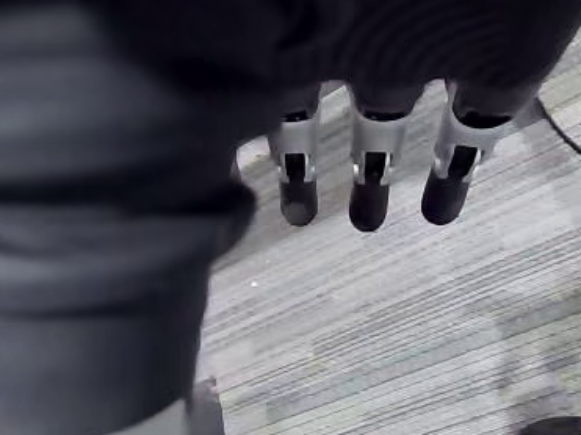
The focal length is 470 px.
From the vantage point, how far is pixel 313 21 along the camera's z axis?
0.061m

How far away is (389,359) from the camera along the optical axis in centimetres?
60.6

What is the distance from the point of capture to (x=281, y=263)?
0.741 metres

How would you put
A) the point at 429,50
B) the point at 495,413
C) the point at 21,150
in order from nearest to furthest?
the point at 21,150 → the point at 429,50 → the point at 495,413

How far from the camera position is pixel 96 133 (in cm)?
5.1

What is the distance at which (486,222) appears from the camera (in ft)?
2.078

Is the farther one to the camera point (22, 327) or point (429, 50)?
point (429, 50)

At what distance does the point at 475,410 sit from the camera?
539 mm

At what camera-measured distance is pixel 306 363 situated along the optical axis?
0.651 metres

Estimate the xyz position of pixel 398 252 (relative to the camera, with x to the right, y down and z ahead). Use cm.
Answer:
(15.1, 5.0, 66.4)

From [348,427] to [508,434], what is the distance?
0.192m

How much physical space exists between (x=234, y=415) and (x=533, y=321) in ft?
1.392

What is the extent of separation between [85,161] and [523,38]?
7.0cm

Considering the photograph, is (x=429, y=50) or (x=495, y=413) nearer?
(x=429, y=50)

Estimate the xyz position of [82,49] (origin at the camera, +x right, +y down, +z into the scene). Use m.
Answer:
(-0.020, -0.015, 0.048)

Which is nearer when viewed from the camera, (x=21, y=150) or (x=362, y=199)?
(x=21, y=150)

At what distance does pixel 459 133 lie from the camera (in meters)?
0.144

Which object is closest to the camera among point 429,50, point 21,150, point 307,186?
point 21,150

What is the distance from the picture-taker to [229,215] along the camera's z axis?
2.44 inches

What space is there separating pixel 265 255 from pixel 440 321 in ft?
0.964

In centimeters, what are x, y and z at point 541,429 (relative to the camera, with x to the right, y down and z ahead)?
(28.3, 23.8, 50.5)

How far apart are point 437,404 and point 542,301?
178 millimetres

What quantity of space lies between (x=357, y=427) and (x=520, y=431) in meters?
0.192
